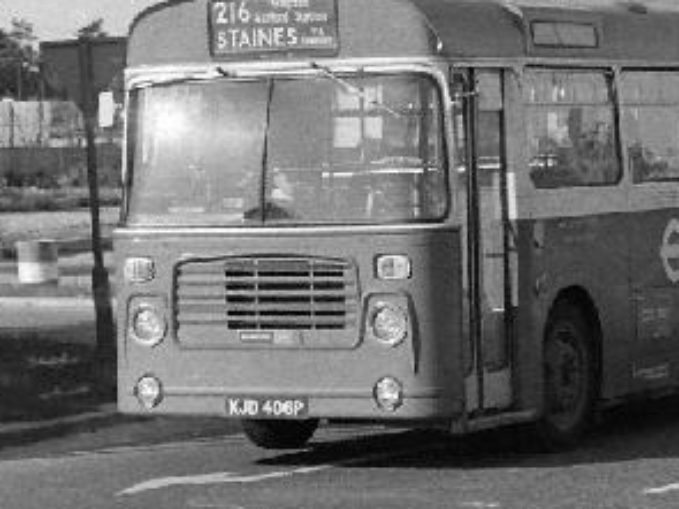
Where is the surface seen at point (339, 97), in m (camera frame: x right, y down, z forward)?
(0.00, -1.02, 16.46)

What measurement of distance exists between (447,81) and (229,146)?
60.6 inches

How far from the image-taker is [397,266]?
16.0 m

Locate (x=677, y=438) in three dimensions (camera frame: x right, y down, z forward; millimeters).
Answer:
(2489, 1353, 18609)

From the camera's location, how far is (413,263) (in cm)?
1603

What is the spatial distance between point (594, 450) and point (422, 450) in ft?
4.04

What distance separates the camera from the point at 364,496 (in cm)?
1545

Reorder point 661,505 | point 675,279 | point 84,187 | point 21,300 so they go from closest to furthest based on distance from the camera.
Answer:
point 661,505
point 675,279
point 21,300
point 84,187

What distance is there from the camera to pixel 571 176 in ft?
58.3

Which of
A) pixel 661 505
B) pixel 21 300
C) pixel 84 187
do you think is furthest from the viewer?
pixel 84 187

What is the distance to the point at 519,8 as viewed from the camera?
17.5m

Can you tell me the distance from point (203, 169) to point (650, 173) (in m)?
3.87

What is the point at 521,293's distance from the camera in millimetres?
16920

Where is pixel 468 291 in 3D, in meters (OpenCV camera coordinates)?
(0.83, 0.24, 16.33)

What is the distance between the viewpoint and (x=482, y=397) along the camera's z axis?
54.2 feet

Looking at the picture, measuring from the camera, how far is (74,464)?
17902mm

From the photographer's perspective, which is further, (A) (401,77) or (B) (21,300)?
(B) (21,300)

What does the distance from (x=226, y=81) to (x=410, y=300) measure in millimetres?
2038

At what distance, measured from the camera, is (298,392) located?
1631 centimetres

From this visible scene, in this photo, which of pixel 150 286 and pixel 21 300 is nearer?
pixel 150 286

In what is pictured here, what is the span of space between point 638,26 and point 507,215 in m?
2.87

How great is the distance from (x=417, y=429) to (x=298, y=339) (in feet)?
10.5
